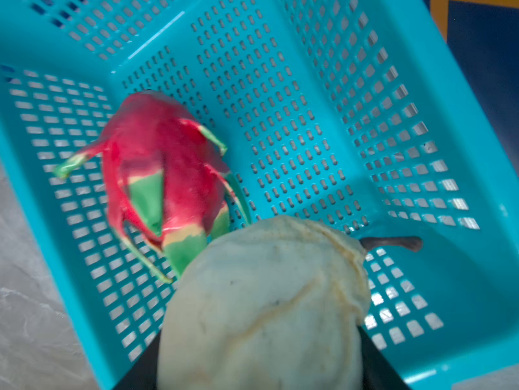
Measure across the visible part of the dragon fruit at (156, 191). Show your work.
Physical size ≈ 9.3 cm
Endpoints: (114, 233), (214, 135)
Size in the image = √((214 - 114)² + (233 - 135)²) = 140 px
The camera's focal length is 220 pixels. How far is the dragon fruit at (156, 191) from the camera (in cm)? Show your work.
Distance = focal length · physical size / size in the image = 220 · 9.3 / 140 = 14.6 cm
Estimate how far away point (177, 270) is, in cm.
15.6
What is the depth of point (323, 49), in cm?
16.6
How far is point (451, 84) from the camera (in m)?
0.10
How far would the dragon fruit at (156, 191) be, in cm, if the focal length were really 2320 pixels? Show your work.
Distance = focal length · physical size / size in the image = 2320 · 9.3 / 140 = 154.1 cm
